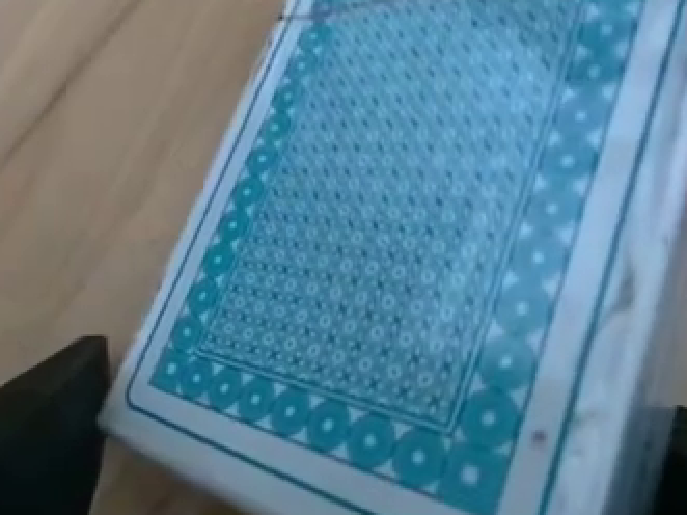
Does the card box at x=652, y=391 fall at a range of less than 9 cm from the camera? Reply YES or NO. YES
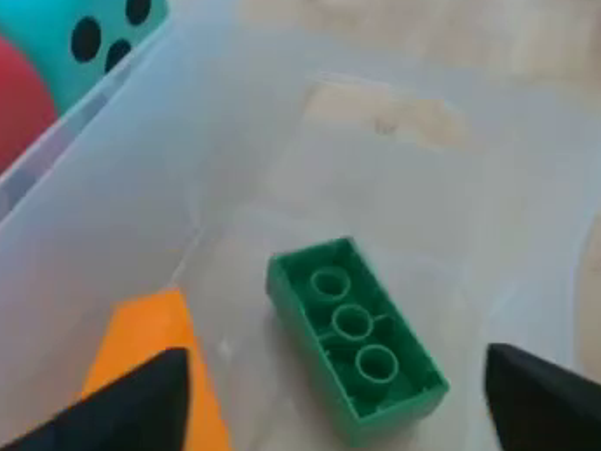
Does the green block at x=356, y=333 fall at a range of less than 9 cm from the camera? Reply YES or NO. NO
